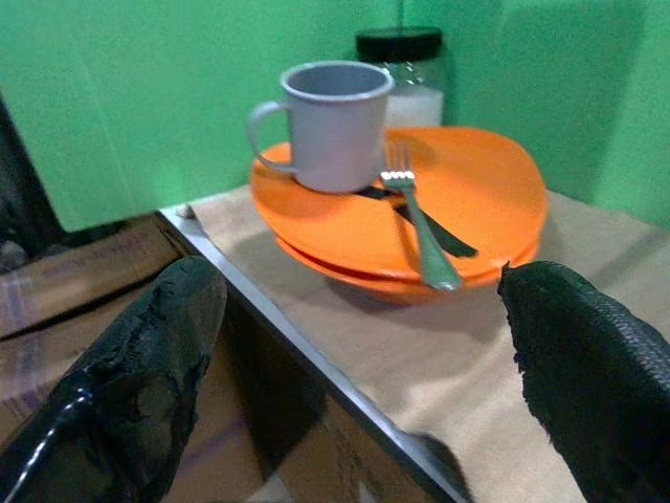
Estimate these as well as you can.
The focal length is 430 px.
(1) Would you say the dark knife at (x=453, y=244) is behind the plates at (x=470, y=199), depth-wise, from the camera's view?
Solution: no
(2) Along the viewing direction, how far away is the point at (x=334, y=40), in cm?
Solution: around 47.9 cm
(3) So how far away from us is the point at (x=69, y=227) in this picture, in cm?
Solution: around 42.8 cm
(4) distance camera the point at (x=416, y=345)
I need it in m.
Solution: around 0.265 m
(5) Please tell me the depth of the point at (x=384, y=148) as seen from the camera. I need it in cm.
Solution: around 34.7 cm
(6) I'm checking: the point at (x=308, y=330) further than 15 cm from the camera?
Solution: yes
